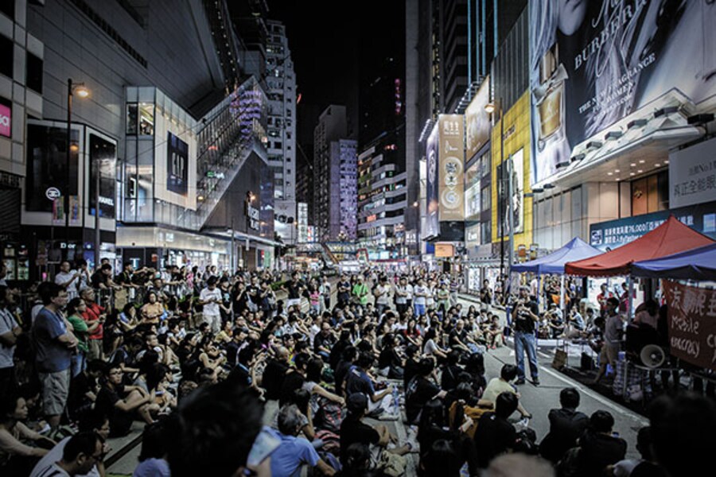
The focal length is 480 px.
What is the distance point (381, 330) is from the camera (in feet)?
43.1

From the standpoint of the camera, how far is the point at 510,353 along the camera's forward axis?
14.4m

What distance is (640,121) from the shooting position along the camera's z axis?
57.9 ft

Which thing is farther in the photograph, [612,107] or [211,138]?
[211,138]

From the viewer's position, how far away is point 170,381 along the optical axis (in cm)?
896

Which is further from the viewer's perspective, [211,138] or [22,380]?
[211,138]

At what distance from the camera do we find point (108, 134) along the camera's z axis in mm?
30047

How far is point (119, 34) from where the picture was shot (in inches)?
1362

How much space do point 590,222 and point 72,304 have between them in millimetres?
23092

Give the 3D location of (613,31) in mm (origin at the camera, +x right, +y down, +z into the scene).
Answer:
(10768, -8725, 20297)

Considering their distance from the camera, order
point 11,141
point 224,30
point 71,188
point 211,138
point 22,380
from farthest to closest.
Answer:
point 224,30, point 211,138, point 71,188, point 11,141, point 22,380

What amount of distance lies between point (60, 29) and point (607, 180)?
101 ft

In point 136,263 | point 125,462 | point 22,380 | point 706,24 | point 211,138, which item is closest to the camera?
point 125,462

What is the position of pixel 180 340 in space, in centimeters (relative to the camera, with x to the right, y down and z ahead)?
(-407, 234, 1102)

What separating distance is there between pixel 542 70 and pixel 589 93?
6.82 metres

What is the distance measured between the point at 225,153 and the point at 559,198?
38304 mm

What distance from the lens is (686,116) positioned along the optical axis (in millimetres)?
15727

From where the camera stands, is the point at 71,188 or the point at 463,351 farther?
the point at 71,188

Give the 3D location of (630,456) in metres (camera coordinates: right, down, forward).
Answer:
(3.55, 2.85, 6.28)

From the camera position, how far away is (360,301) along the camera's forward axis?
22812mm

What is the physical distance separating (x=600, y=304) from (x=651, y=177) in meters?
6.44

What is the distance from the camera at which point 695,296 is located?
7762 mm

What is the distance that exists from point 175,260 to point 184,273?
16305mm
